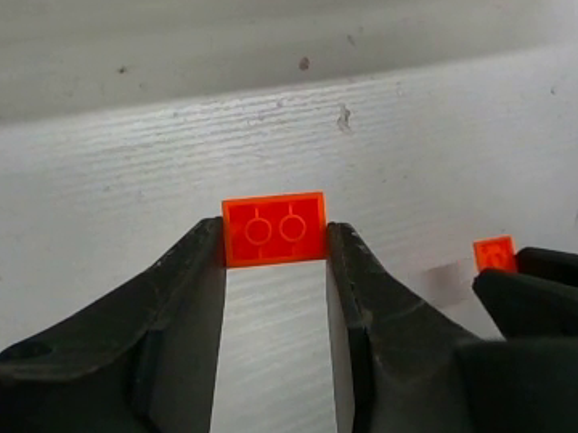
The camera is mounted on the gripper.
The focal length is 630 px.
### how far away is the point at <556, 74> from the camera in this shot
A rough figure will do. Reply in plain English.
It's 11in away.

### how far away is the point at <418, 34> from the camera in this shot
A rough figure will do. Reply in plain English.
It's 10in away.

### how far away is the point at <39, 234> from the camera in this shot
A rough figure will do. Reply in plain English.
It's 8in away.

